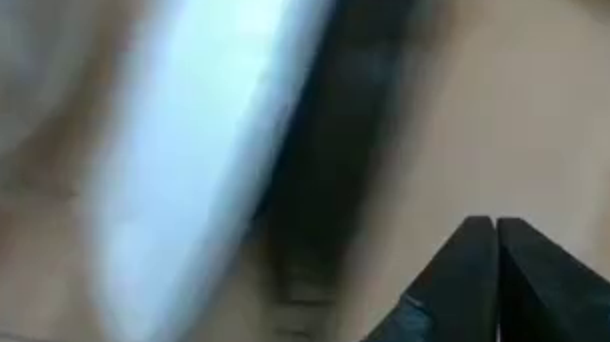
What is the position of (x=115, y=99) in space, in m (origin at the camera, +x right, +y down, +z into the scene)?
(-0.086, -0.034, 0.324)

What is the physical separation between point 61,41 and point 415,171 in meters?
0.156

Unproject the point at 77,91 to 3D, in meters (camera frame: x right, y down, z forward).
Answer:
(-0.103, -0.038, 0.327)

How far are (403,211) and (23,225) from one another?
169mm

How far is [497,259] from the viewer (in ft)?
0.279

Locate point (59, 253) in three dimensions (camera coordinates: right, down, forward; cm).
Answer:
(-10.5, 3.5, 31.5)

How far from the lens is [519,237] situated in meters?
0.093

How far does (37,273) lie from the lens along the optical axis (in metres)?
0.315

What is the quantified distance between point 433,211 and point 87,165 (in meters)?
0.159

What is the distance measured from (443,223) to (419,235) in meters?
0.012

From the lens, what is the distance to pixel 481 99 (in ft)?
0.993

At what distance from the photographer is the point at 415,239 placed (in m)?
0.295

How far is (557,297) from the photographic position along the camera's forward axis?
2.84 inches

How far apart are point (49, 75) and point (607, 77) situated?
24.6cm

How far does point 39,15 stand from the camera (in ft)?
0.834

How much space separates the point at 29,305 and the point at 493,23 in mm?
247

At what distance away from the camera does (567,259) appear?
8.3 centimetres

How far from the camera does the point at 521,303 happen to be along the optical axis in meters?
0.082
